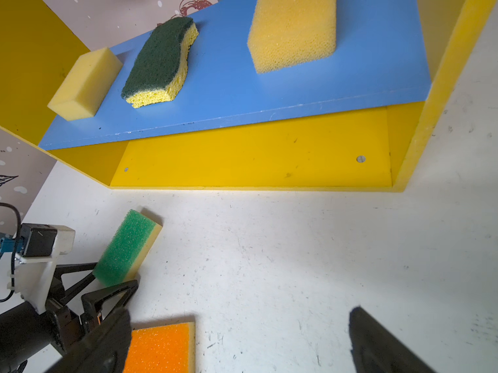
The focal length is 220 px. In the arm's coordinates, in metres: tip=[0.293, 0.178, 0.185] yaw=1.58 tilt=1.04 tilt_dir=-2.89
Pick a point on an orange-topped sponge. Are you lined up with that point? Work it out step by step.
Orange-topped sponge: at (158, 356)
Where the gripper would land, going straight down: (300, 323)
Error right in the picture ~ -0.167 m
Error up in the picture ~ -0.029 m
Picture right, in the arm's axes = (cos(yaw), sin(yaw)) = (cos(1.58), sin(1.58)) = (-0.009, 1.000)
Picture up, in the arm's axes = (-sin(yaw), cos(yaw)) = (-1.000, -0.009)
Move = error right * picture right + error up * picture up = -0.167 * (-0.009, 1.000) + (-0.029) * (-1.000, -0.009) = (0.031, -0.167) m
Goal = tip + move = (0.293, 0.178) + (0.031, -0.167) = (0.324, 0.011) m
Distance to move = sqrt(0.031**2 + (-0.167)**2) = 0.170 m
Lined up (within 0.02 m)? 0.170 >= 0.02, so no
